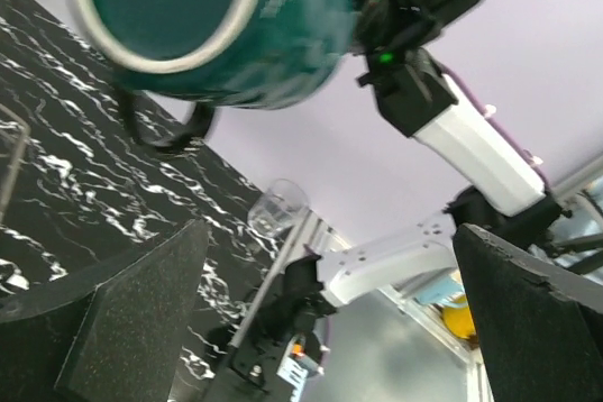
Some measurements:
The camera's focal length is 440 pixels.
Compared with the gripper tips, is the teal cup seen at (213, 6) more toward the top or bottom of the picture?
Top.
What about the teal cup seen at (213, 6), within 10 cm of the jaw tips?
Yes.
